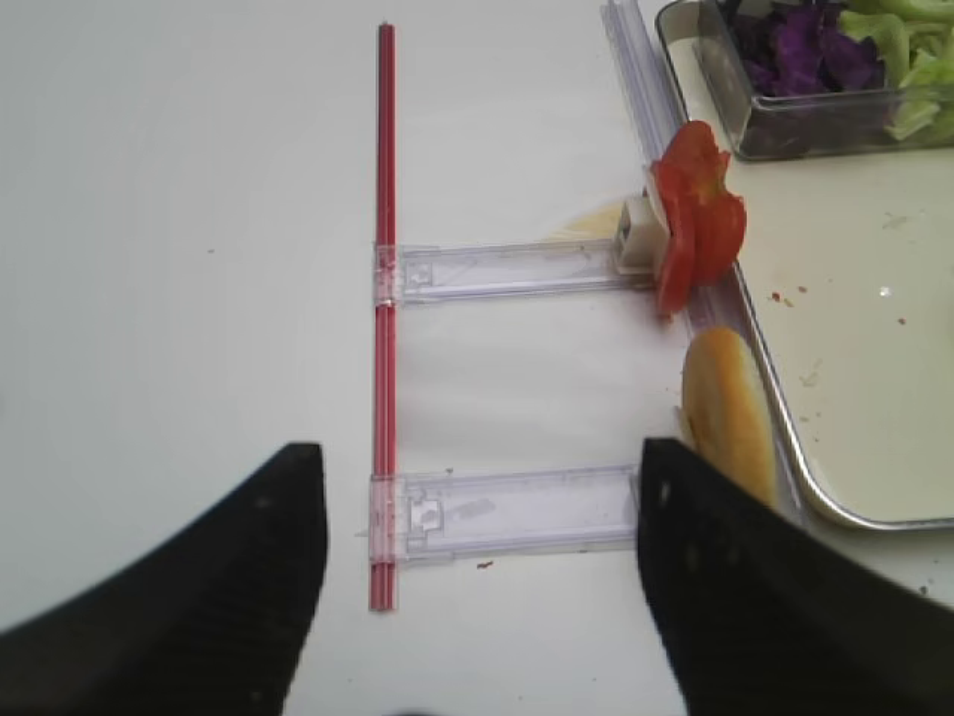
Operator: Q: lateral offset of the tomato slices at (698, 221) from the end effector's fingertips.
Robot: 11.0 cm right
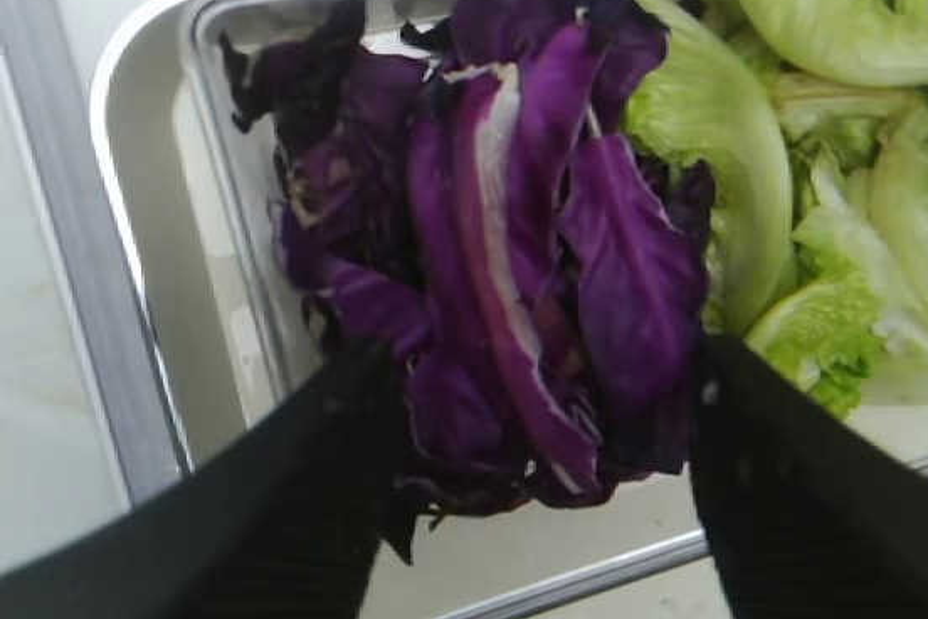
Operator: Q: lateral offset of the purple cabbage at (523, 263) from the end effector's fingertips.
Robot: 0.4 cm left
